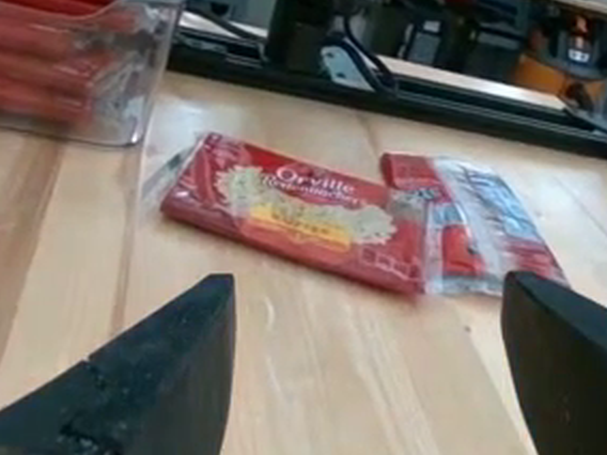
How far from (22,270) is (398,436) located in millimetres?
189

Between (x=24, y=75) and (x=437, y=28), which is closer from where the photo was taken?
(x=24, y=75)

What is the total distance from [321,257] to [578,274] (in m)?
0.20

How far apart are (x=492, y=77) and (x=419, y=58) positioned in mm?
338

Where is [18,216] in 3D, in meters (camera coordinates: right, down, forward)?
(-0.148, -0.006, 0.358)

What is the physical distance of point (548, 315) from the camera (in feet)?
0.29

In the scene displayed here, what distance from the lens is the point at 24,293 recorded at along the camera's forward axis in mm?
314

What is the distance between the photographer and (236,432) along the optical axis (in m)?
0.28

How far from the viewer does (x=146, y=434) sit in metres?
0.07

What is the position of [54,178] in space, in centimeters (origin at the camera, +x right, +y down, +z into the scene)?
(-14.4, -2.9, 39.7)

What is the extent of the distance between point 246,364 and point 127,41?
0.23m

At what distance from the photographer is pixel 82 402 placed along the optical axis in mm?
65

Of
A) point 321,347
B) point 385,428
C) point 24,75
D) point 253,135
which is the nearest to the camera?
point 385,428

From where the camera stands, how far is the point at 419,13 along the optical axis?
2692 mm

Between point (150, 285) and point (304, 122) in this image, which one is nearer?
point (150, 285)

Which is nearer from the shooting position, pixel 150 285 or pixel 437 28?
pixel 150 285

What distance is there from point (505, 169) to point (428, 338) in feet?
0.92

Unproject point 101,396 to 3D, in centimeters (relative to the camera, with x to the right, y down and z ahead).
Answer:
(-1.9, 1.6, 6.7)

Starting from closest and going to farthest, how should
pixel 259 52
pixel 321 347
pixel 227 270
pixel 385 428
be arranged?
pixel 385 428 → pixel 321 347 → pixel 227 270 → pixel 259 52

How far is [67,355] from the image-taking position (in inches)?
11.48

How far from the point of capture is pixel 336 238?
15.96 inches

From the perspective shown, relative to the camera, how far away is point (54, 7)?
41.8 cm
